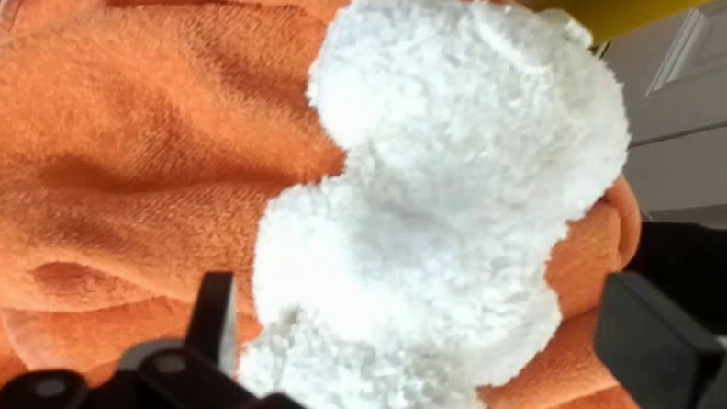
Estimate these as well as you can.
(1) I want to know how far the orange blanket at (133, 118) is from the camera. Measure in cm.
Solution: Approx. 26.2 centimeters.
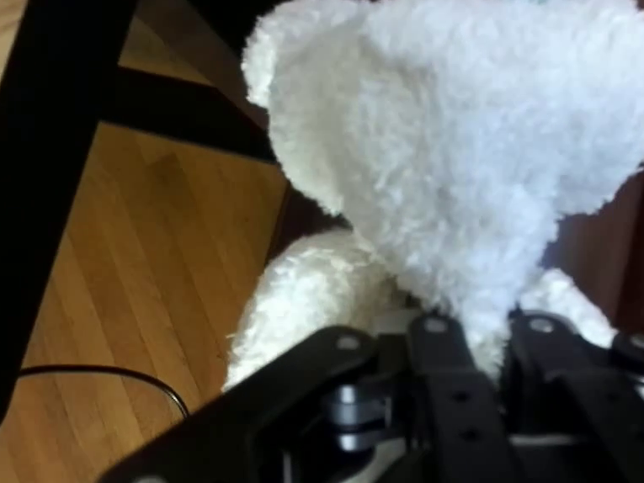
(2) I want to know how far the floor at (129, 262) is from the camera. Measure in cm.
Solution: Approx. 104.5 centimeters.
